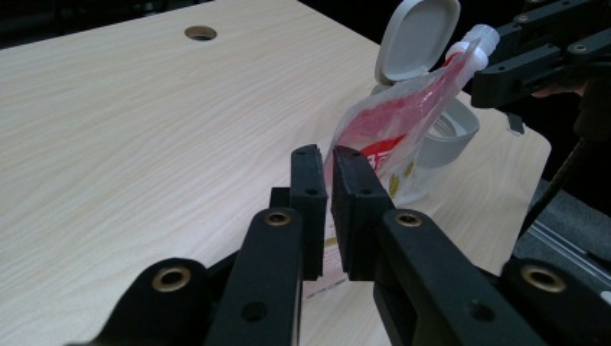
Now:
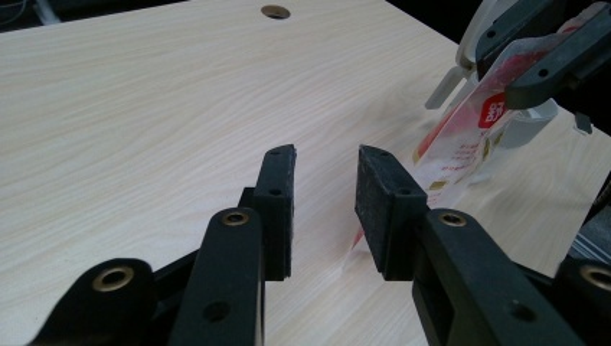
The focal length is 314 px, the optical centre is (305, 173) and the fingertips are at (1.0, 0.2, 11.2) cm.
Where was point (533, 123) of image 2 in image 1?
[458, 141]
